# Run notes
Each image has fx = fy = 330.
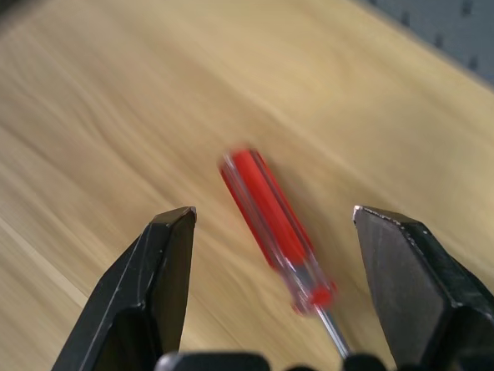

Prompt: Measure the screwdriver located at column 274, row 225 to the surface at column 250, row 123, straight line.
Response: ~73 millimeters

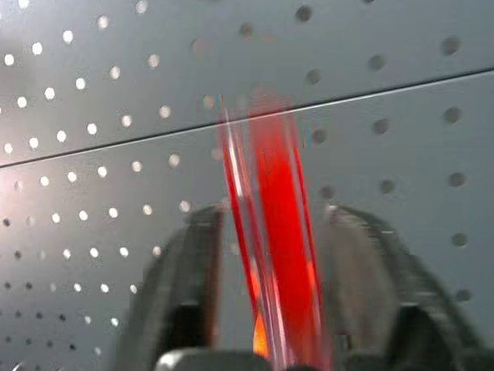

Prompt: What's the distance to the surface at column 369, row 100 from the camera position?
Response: 147 millimeters, roughly.

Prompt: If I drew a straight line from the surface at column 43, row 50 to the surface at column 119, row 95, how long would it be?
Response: The distance is about 56 millimeters.

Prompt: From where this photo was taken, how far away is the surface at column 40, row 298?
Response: About 249 millimeters from the camera.

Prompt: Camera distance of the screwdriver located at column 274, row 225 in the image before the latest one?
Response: 152 millimeters.

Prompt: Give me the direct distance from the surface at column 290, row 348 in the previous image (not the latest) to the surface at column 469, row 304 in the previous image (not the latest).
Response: Roughly 109 millimeters in a straight line.

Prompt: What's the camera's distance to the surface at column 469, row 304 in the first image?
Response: The depth is 60 millimeters.

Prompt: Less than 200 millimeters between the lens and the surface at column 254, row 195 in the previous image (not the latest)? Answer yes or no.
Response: Yes

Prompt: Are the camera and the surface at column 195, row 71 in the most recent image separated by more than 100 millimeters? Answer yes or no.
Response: Yes

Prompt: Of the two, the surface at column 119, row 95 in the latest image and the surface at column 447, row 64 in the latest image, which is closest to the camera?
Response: The surface at column 447, row 64 in the latest image is nearer the lens.

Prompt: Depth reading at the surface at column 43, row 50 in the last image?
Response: About 194 millimeters from the camera.

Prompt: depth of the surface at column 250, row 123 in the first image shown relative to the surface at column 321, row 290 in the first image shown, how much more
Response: About 56 millimeters.

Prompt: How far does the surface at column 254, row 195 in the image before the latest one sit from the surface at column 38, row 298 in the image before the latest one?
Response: Around 119 millimeters.

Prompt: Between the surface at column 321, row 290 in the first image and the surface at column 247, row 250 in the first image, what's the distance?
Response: Just about 44 millimeters.

